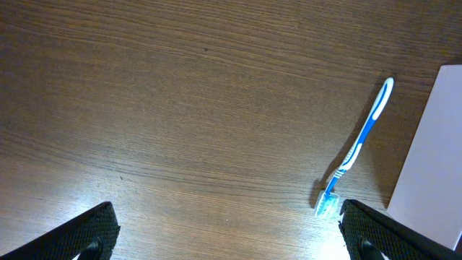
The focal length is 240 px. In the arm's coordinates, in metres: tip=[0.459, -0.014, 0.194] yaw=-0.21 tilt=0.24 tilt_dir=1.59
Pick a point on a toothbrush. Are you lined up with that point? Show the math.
Toothbrush: pixel (326, 206)
Spot straight below the gripper: (240, 122)
Gap right in the image ~ 0.113 m
Gap up in the image ~ -0.108 m
Image right, in the arm's axes = (cos(yaw), sin(yaw)) = (cos(-0.21), sin(-0.21)) = (0.978, -0.208)
Image up, in the arm's axes = (-sin(yaw), cos(yaw)) = (0.208, 0.978)
Move = gap right * image right + gap up * image up = 0.113 * (0.978, -0.208) + (-0.108) * (0.208, 0.978) = (0.088, -0.129) m
Target = tip + move = (0.459, -0.014) + (0.088, -0.129) = (0.547, -0.143) m
Length of the move = sqrt(0.088**2 + (-0.129)**2) = 0.156 m
Lined up (within 0.02 m)? 0.156 >= 0.02, so no
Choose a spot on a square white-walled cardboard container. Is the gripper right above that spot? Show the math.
Square white-walled cardboard container: pixel (426, 203)
Spot straight below the gripper: (240, 122)
Gap right in the image ~ 0.193 m
Gap up in the image ~ -0.071 m
Image right, in the arm's axes = (cos(yaw), sin(yaw)) = (cos(-0.21), sin(-0.21)) = (0.978, -0.208)
Image up, in the arm's axes = (-sin(yaw), cos(yaw)) = (0.208, 0.978)
Move = gap right * image right + gap up * image up = 0.193 * (0.978, -0.208) + (-0.071) * (0.208, 0.978) = (0.174, -0.110) m
Target = tip + move = (0.459, -0.014) + (0.174, -0.110) = (0.633, -0.124) m
Length of the move = sqrt(0.174**2 + (-0.110)**2) = 0.206 m
Lined up (within 0.02 m)? 0.206 >= 0.02, so no
